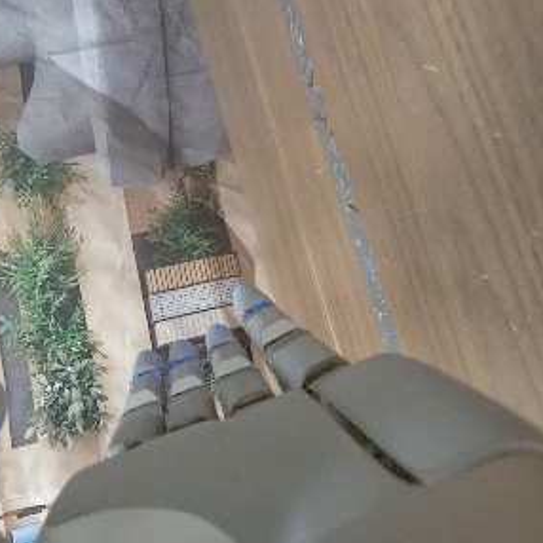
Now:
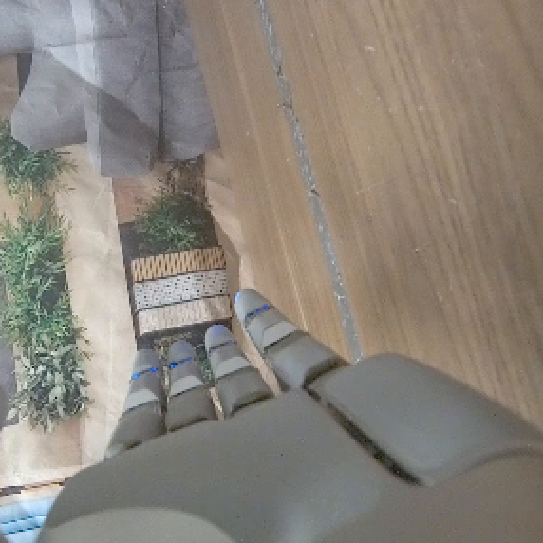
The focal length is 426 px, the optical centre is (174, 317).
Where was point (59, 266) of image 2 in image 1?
[73, 280]
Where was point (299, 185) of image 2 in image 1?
[331, 198]
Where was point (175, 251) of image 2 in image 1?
[190, 260]
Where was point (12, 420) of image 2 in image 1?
[30, 439]
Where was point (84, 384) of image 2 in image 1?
[102, 399]
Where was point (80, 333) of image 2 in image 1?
[96, 347]
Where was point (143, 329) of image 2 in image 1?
[160, 340]
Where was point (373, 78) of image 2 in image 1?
[433, 99]
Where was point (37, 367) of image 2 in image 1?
[53, 383]
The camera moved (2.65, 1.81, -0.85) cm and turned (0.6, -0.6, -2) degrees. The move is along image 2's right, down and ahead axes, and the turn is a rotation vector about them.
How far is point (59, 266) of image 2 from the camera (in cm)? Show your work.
Same point in image 1: (73, 280)
Lens distortion: small
Corrected for the turn = (73, 280) rotated by (-0.6, 0.6, 2) degrees = (79, 281)
Parallax in x = 79 - 59 = 20 px
Pixels from centre = 79 - 174 = -95 px
Depth = (focal length * move right - pixels from centre * move ahead) / parallax = (426 * 2.65 - (-95) * (-0.85)) / 20 = (1128.9 - 80.75) / 20 = 1048.15 / 20 = 52.4 cm
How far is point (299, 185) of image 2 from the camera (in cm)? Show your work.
Same point in image 1: (331, 198)
Lens distortion: small, but non-square pixels can throw off triangulation
Depth ≈ 30.7 cm
